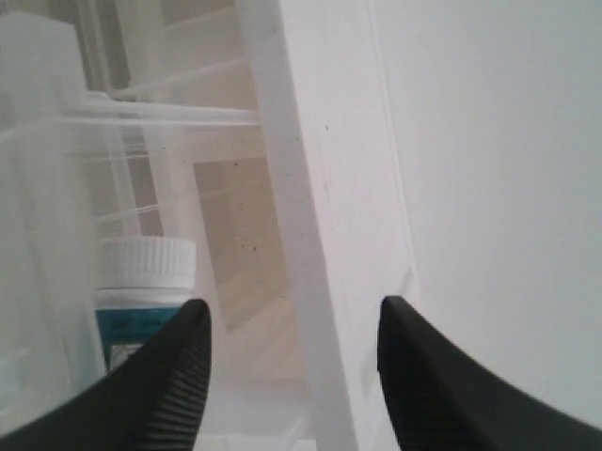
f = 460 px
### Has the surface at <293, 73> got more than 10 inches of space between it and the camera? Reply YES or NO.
NO

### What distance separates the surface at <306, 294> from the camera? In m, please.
0.192

